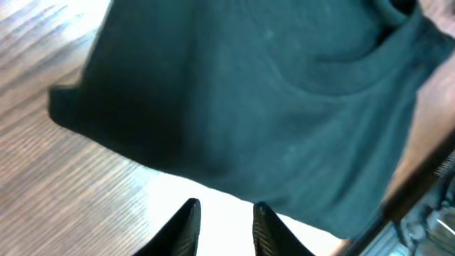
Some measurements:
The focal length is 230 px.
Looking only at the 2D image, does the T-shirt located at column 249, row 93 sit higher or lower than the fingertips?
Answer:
higher
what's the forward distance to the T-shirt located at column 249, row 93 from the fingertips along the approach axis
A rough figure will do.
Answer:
0.09 m
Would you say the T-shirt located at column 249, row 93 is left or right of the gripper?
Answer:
right
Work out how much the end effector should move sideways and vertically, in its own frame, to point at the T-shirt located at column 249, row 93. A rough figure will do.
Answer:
0.02 m to the right / 0.02 m up
